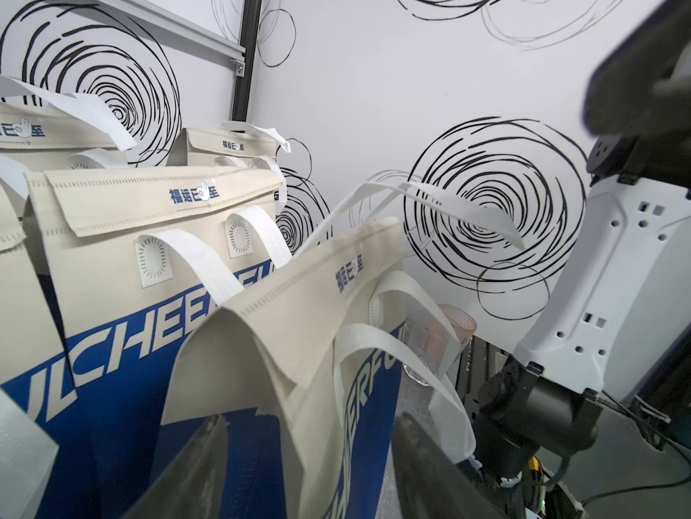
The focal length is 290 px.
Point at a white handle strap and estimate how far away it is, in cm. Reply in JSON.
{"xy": [230, 125], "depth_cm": 48.3}
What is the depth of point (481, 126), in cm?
55.3
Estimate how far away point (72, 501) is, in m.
0.17
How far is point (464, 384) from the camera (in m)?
0.50
